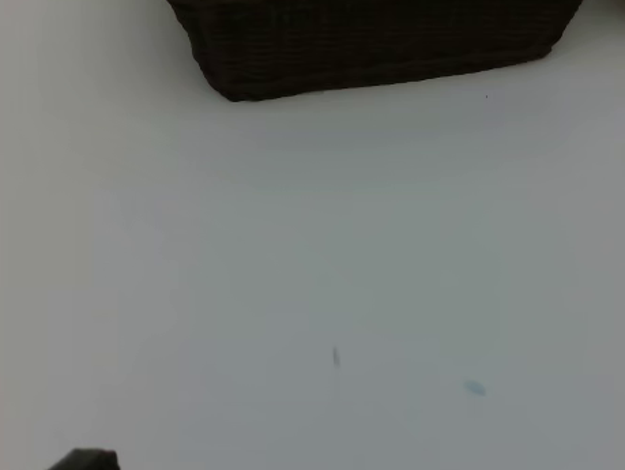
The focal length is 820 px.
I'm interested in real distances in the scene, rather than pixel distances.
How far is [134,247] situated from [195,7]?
0.423 feet

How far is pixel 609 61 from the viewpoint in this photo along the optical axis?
0.552m

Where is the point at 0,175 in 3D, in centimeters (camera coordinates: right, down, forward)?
(-17.6, -3.3, 48.4)

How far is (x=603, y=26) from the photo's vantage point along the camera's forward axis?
0.577 meters

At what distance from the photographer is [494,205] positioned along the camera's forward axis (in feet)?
1.550

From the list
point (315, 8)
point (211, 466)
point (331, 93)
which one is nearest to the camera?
point (211, 466)

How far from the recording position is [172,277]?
1.442 feet

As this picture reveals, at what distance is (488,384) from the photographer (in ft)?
1.306

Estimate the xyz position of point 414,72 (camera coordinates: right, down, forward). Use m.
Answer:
(0.064, -0.101, 0.520)

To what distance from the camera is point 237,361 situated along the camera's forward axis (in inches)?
16.02

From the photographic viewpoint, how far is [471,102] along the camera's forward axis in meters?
0.527

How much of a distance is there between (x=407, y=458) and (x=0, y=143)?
30.0 centimetres

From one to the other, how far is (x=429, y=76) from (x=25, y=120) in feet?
0.816

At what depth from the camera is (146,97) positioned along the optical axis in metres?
0.528

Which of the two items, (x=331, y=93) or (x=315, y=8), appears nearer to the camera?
(x=315, y=8)

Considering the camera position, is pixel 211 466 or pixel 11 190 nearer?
pixel 211 466

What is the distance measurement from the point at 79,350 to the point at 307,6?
211mm

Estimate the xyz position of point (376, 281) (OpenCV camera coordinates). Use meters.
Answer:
(0.034, 0.025, 0.438)

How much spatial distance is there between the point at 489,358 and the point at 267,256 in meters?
0.130

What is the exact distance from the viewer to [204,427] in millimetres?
384

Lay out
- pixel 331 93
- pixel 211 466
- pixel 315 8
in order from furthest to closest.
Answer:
pixel 331 93 > pixel 315 8 > pixel 211 466

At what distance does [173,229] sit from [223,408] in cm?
11.5
